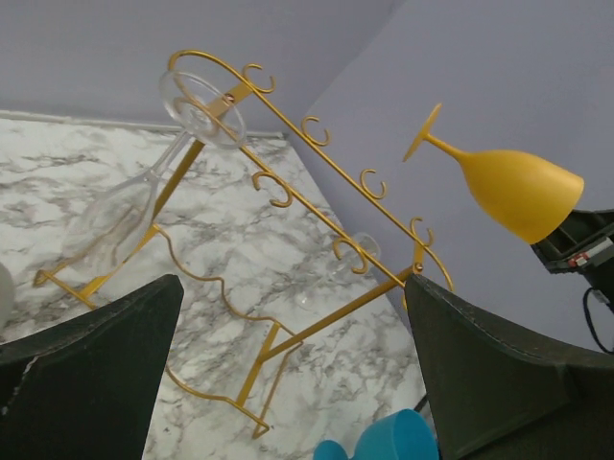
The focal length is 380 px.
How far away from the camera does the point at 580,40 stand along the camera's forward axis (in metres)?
0.632

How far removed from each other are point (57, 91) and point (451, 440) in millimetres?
693

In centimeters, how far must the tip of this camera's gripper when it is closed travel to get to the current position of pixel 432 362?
5.9

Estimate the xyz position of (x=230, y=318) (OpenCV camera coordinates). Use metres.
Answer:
(-0.126, 0.133, 0.595)

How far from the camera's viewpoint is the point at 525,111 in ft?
2.309

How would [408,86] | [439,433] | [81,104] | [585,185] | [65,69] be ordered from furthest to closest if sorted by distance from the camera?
[408,86]
[585,185]
[81,104]
[65,69]
[439,433]

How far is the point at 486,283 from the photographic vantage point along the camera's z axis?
806mm

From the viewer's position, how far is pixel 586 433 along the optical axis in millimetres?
57

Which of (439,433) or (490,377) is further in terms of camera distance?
(439,433)

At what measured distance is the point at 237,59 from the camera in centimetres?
71.0

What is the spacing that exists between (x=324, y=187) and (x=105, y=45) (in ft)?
1.949

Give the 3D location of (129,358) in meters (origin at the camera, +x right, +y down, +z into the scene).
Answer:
(-0.051, 0.035, 0.105)

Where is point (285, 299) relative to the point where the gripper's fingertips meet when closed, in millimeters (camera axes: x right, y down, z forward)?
(-39, 101, 545)

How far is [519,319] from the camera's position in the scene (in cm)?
77.5

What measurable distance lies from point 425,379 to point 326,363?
0.574 m

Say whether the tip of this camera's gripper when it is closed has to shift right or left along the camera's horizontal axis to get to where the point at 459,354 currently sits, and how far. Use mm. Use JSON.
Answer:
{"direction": "right", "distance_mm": 46}

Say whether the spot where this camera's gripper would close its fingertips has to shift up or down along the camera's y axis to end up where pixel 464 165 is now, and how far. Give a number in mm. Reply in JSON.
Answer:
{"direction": "up", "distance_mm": 95}

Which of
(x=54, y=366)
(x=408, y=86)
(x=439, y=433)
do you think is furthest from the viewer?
(x=408, y=86)

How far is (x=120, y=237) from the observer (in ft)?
1.063

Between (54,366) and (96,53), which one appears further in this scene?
(96,53)

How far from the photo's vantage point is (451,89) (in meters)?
0.784

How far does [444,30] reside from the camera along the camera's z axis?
770 mm

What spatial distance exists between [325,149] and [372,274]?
0.354 m

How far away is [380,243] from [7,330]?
2.430ft

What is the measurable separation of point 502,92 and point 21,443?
84.1 centimetres

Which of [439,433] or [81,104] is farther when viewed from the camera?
[81,104]

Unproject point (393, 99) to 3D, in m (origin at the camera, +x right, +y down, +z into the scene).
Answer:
(0.194, -0.314, 0.868)
